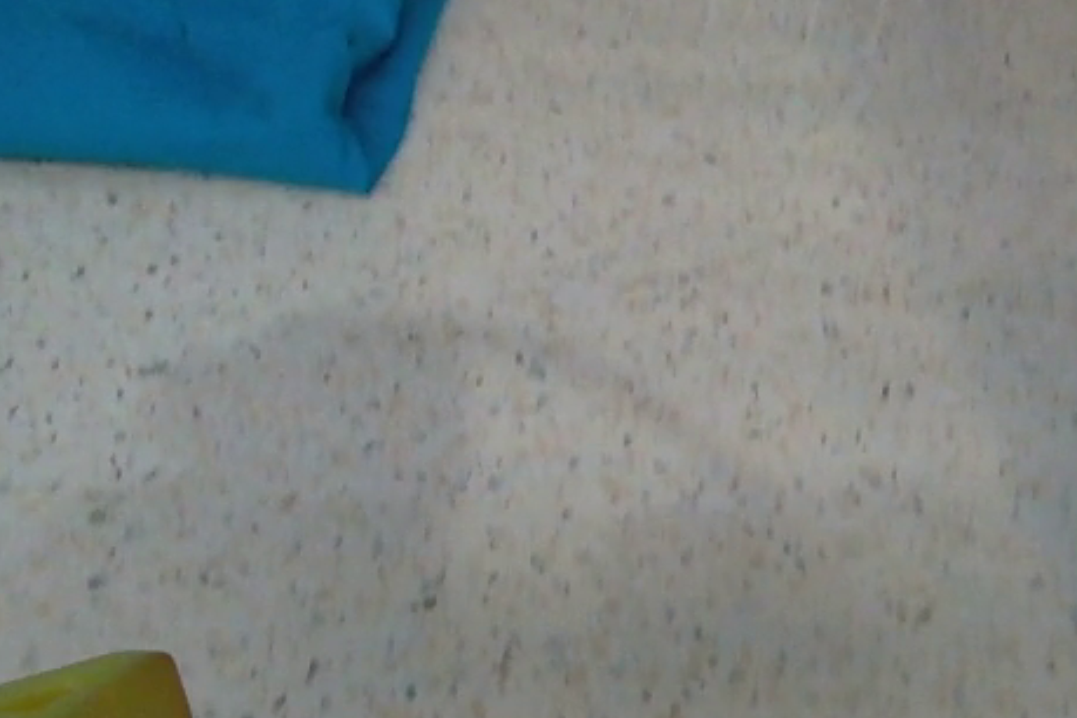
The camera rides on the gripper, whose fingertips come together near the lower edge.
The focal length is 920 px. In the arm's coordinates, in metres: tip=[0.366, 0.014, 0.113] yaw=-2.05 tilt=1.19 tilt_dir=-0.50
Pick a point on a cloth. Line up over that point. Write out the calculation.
Cloth: at (214, 3)
Going straight down, the gripper lands: below the image
Gap right in the image ≈ -0.140 m
Gap up in the image ≈ 0.262 m
Image right, in the arm's axes = (cos(yaw), sin(yaw)) = (cos(-2.05), sin(-2.05)) = (-0.461, -0.887)
Image up, in the arm's axes = (-sin(yaw), cos(yaw)) = (0.887, -0.461)
Move = gap right * image right + gap up * image up = -0.140 * (-0.461, -0.887) + 0.262 * (0.887, -0.461) = (0.297, 0.003) m
Target = tip + move = (0.366, 0.014) + (0.297, 0.003) = (0.663, 0.017) m
Distance to move = sqrt(0.297^2 + 0.003^2) = 0.297 m
Lined up already (within 0.02 m)? 0.297 >= 0.02, so no
